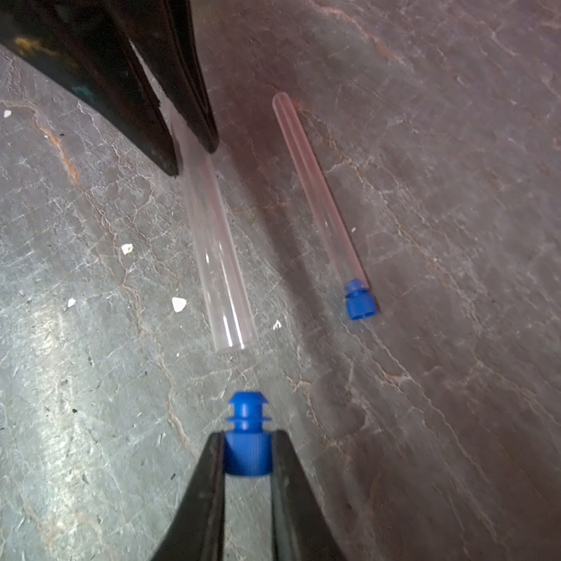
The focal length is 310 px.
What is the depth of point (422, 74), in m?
0.26
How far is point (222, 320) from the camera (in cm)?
18.2
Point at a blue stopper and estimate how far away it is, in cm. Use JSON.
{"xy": [247, 437], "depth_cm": 8.8}
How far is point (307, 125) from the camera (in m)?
0.24
